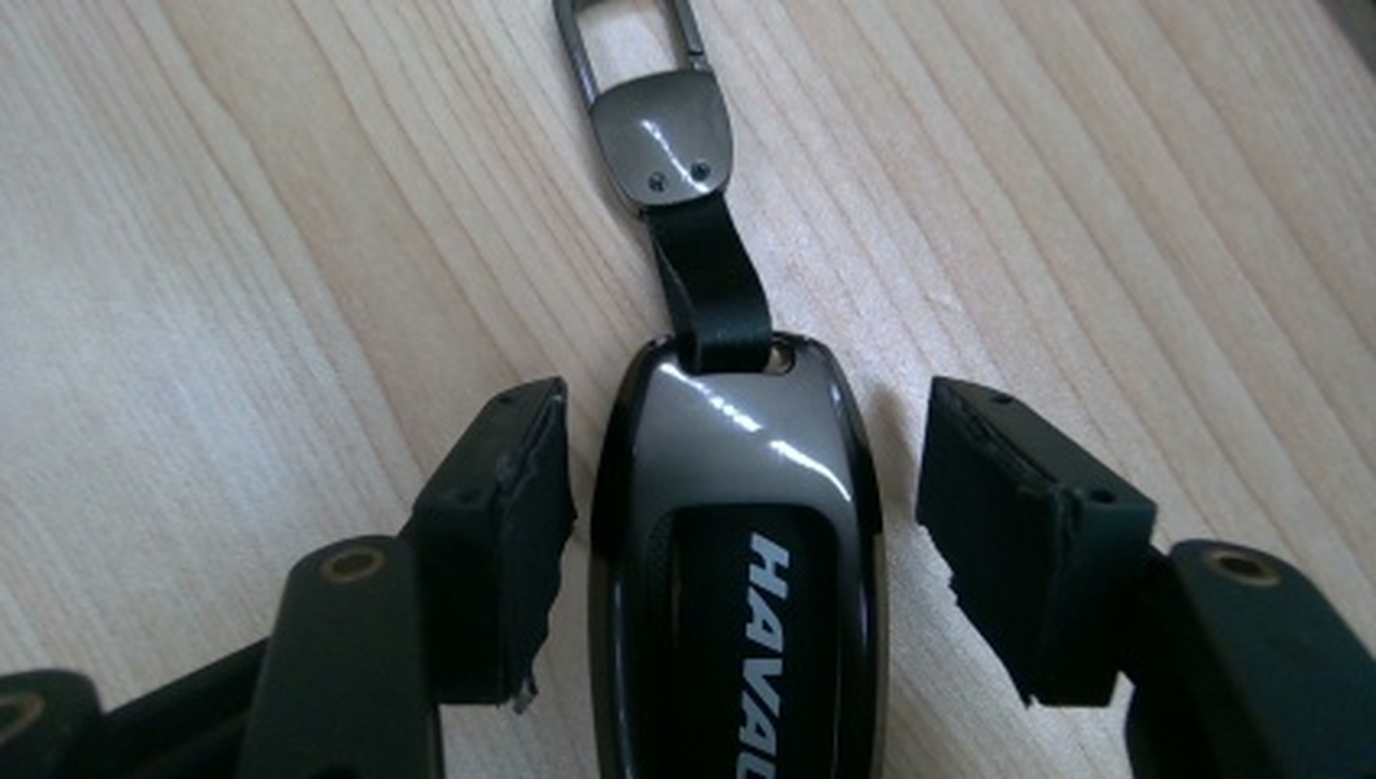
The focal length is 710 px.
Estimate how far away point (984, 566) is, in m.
0.079
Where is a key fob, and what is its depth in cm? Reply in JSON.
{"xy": [738, 524], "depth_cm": 9.7}
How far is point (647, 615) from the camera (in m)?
0.095
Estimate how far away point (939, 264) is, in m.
0.115
